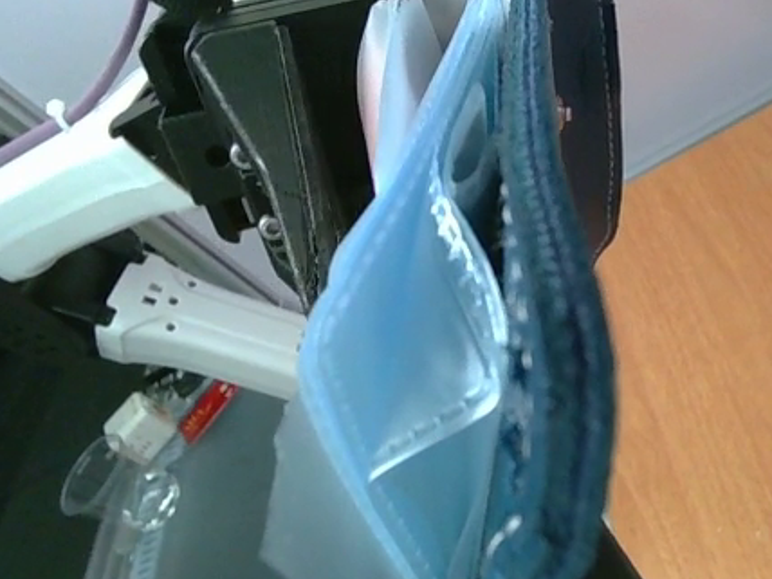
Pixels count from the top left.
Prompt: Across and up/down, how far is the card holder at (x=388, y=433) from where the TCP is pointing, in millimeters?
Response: Pointing the fingers straight at the card holder at (x=388, y=433) calls for a shift of 9 millimeters to the left and 26 millimeters up.

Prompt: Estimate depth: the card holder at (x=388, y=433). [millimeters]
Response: The card holder at (x=388, y=433) has a depth from the camera of 68 millimeters.

